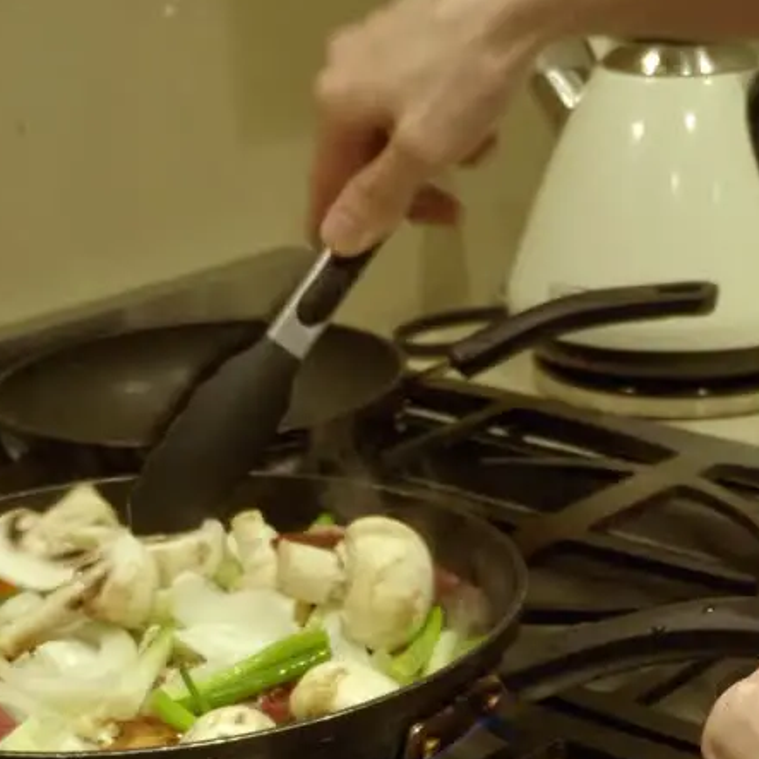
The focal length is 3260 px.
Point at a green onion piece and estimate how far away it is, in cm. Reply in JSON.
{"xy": [257, 670], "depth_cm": 125.0}
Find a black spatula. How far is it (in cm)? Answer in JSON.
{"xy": [235, 410], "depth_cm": 137.5}
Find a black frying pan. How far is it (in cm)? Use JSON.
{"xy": [264, 756], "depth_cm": 112.6}
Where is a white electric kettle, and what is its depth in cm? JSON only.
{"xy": [689, 204], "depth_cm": 167.3}
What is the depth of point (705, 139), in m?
1.683
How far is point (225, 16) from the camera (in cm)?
168.0
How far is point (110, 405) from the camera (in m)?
1.583
